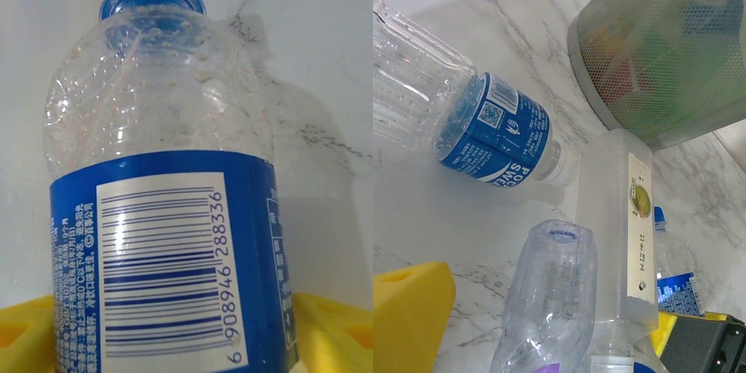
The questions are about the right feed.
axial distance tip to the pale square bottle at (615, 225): 12.3 cm
